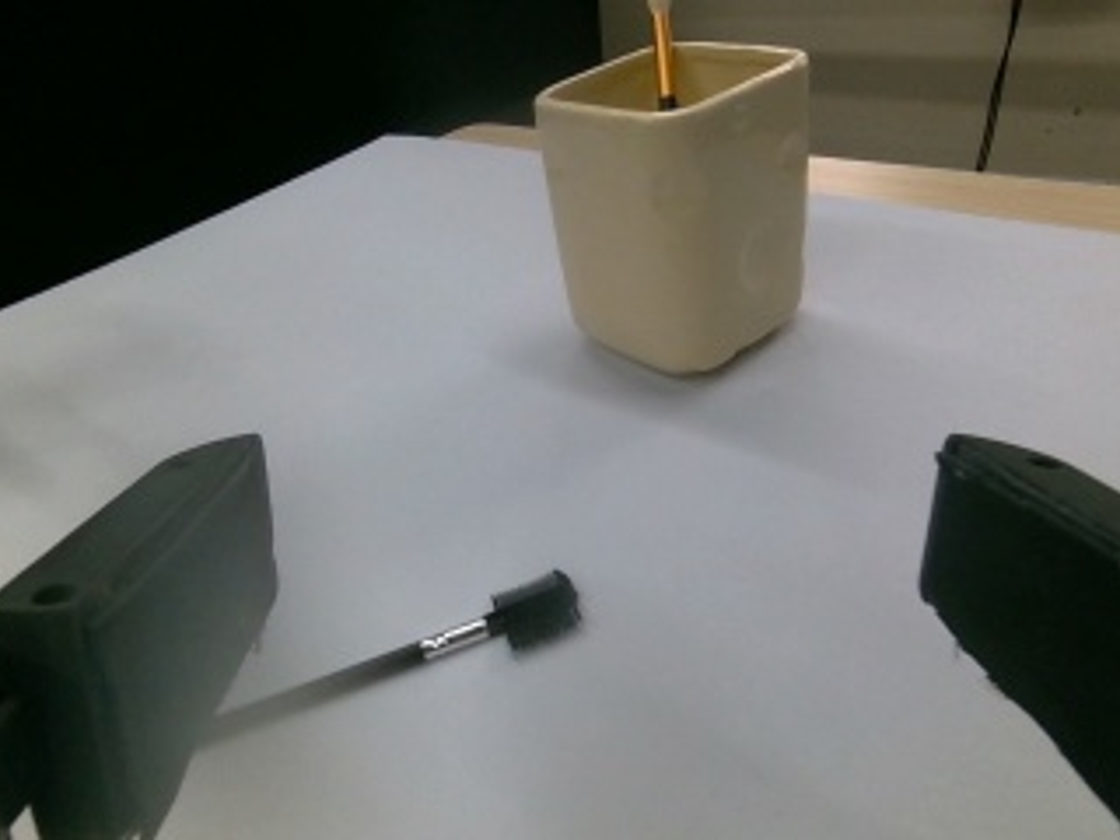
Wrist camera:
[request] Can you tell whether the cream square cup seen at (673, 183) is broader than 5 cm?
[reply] Yes
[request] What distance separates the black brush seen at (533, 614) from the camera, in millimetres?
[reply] 231 mm
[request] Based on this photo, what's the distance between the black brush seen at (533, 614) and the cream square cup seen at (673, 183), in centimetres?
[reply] 15 cm
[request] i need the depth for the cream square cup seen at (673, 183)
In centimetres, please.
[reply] 26 cm
